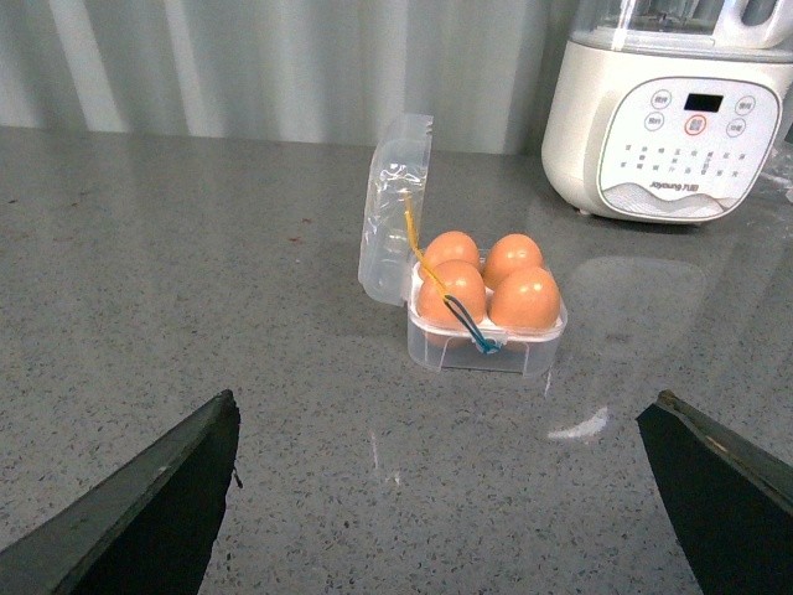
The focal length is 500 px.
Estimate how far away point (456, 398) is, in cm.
29.4
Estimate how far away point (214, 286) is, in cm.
38.8
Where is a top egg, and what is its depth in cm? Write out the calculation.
Pixel: (452, 244)
Opposite edges: (426, 249), (477, 250)
Apparent size = sqrt((477 - 426)**2 + (250 - 249)**2) = 51 px
Physical size ~ 3.5 cm
Depth = focal length * physical size / apparent size = 500 * 3.5 / 51 = 34.3 cm
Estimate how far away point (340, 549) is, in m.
0.214
